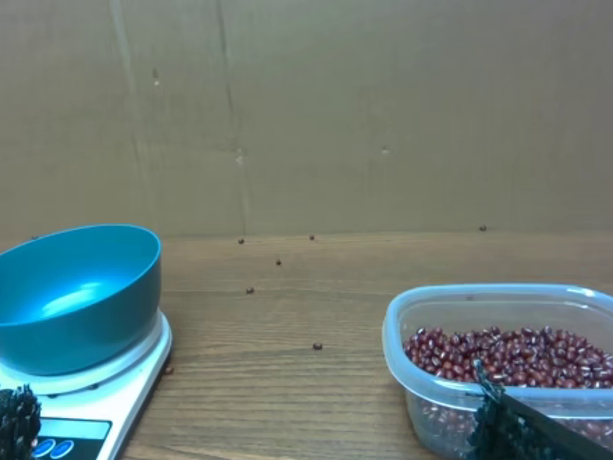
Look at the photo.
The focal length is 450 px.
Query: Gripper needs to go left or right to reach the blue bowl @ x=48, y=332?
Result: left
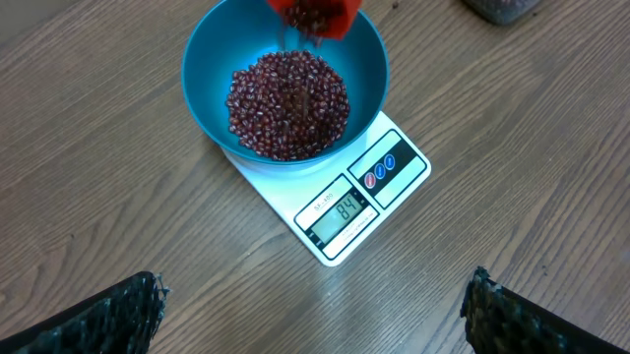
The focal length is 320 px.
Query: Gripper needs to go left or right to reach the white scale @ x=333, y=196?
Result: right
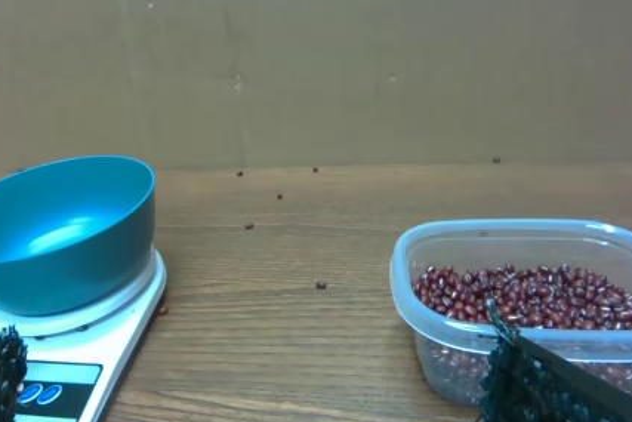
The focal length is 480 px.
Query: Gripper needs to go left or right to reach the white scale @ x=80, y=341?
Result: left
